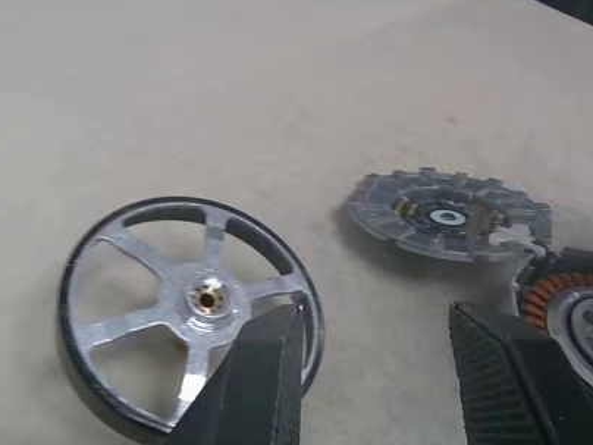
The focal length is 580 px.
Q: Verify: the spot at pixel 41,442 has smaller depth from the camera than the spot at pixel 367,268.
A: yes
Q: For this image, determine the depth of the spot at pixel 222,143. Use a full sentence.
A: From the lens, the spot at pixel 222,143 is about 0.282 meters away.
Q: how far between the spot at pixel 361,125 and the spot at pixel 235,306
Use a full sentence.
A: The vector from the spot at pixel 361,125 to the spot at pixel 235,306 has a length of 0.177 meters.
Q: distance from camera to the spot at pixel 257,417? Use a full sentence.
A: In this image, the depth of the spot at pixel 257,417 is roughly 0.066 meters.
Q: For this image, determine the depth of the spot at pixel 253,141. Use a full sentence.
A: From the look of it, the spot at pixel 253,141 is 0.289 meters from the camera.
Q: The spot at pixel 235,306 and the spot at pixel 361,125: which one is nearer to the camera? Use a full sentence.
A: Depth-wise, of the spot at pixel 235,306 and the spot at pixel 361,125, the nearer is the spot at pixel 235,306.
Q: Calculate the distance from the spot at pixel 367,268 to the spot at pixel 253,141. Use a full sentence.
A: The vector from the spot at pixel 367,268 to the spot at pixel 253,141 has a length of 0.091 meters.
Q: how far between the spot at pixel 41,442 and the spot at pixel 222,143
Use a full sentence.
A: The distance of the spot at pixel 41,442 from the spot at pixel 222,143 is about 0.166 meters.
